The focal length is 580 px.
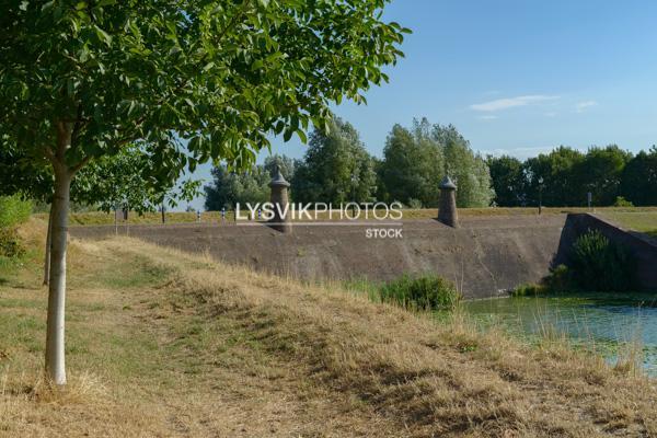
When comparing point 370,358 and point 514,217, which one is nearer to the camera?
point 370,358

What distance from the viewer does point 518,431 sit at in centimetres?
463

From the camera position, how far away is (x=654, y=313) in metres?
23.4

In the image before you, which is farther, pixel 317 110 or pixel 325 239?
pixel 325 239

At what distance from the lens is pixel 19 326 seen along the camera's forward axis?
363 inches

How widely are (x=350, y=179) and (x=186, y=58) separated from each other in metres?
47.0

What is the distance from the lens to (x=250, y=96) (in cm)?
454

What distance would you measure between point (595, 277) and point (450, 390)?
33240 mm

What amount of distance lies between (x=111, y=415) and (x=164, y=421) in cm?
53

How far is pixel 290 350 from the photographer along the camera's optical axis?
7988mm

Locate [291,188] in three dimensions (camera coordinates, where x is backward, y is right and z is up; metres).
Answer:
(-51.91, -3.26, 2.68)

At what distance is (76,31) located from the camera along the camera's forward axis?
3.80 meters

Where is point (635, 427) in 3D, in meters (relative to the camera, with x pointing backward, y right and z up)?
(-4.52, 2.38, -1.62)

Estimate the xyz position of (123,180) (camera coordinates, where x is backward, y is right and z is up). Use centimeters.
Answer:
(-1465, -515, 98)

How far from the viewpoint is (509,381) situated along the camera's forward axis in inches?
232

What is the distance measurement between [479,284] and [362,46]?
2807cm

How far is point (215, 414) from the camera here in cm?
618

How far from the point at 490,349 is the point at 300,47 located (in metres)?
4.11

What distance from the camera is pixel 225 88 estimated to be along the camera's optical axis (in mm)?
4484

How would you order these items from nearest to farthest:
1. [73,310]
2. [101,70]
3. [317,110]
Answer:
[101,70] → [317,110] → [73,310]

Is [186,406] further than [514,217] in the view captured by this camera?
No

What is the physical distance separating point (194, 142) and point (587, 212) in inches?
1685

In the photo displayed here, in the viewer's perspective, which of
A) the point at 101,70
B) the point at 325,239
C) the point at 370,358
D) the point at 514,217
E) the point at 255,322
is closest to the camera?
the point at 101,70
